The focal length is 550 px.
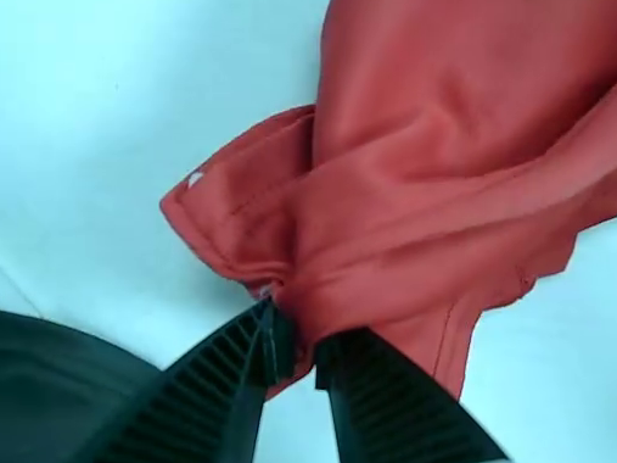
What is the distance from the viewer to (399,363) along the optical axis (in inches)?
4.26

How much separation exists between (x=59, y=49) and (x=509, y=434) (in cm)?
23.4

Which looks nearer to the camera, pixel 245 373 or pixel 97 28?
pixel 245 373

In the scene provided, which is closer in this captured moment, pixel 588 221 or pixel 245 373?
pixel 245 373

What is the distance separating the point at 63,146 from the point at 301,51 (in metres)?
0.09

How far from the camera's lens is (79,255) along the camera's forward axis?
0.706 feet

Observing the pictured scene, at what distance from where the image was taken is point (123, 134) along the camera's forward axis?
195mm

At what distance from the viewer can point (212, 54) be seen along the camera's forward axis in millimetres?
184

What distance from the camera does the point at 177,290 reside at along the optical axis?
22.0 cm

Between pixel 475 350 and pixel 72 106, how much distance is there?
0.18 meters

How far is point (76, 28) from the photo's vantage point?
0.601ft

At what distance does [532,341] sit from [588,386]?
1.37 inches

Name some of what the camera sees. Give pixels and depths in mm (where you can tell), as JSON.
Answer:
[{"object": "black shirt", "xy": [12, 371], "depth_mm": 206}, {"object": "red shirt", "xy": [464, 152]}]

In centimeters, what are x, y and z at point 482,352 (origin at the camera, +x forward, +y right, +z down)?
(22.5, 7.1, 4.9)

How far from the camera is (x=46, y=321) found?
21.5cm

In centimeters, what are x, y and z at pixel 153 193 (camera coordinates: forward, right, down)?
(20.3, -5.6, -1.4)

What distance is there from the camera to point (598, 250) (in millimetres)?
206
